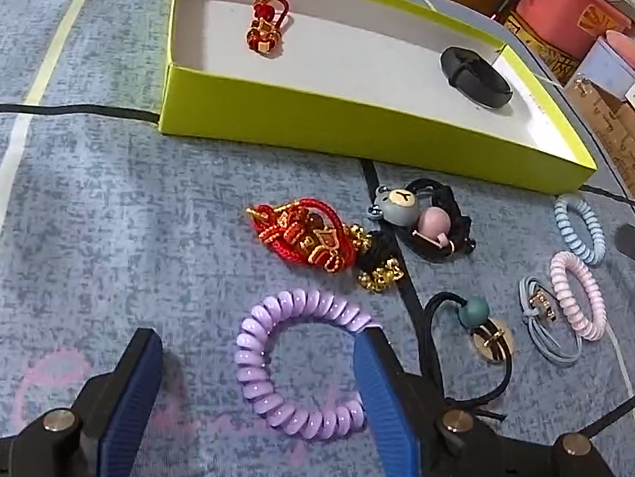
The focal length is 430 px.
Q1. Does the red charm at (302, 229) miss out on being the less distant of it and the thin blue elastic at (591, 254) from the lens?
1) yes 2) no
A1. 2)

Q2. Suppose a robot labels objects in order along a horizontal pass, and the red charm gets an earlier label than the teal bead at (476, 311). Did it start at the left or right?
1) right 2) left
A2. 2)

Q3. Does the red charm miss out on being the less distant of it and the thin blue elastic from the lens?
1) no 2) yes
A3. 1)

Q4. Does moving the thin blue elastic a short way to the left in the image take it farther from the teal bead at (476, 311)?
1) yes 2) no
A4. 2)

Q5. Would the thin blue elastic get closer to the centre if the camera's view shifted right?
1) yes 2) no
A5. 1)

